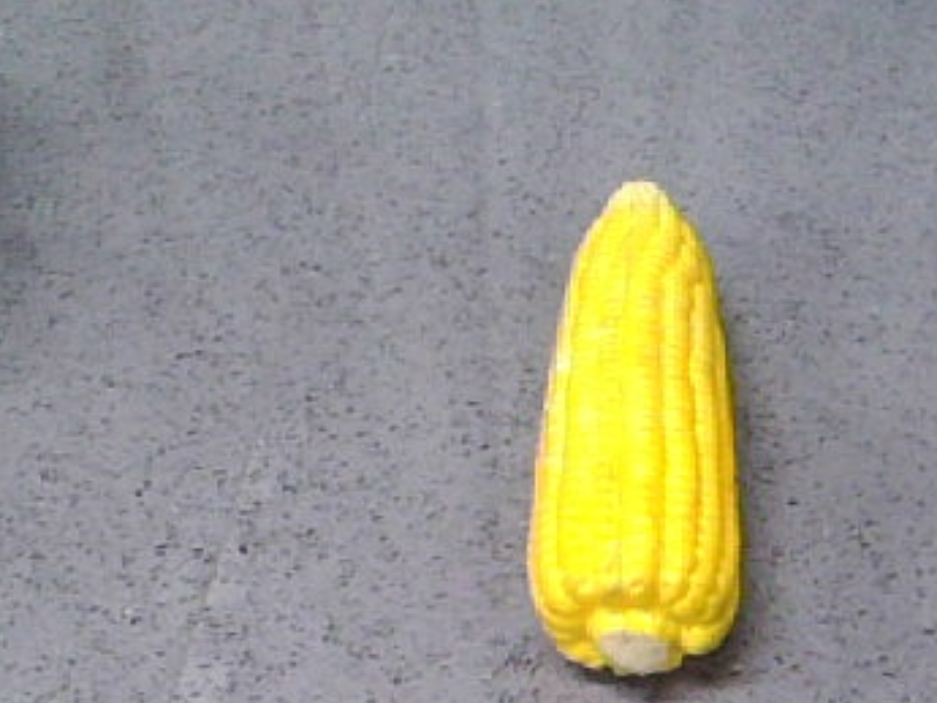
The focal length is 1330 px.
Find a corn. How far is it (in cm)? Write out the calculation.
Position in the image: (636, 536)
Endpoints: (544, 427), (731, 427)
Size in the image = 731 - 544 = 187 px
Physical size ≈ 4.7 cm
Depth = focal length · physical size / size in the image = 1330 · 4.7 / 187 = 33.4 cm
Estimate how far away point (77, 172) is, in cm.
48.0
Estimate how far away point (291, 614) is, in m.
0.348
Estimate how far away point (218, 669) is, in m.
0.337
